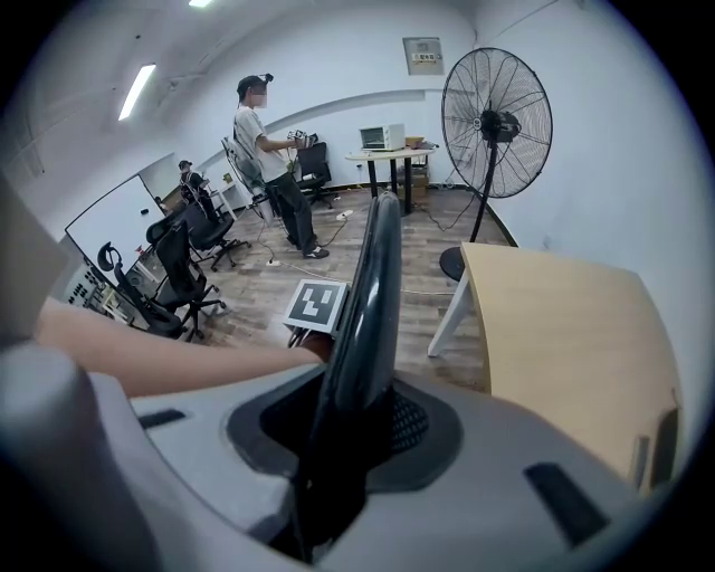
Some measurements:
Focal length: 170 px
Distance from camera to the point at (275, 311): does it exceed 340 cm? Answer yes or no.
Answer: no
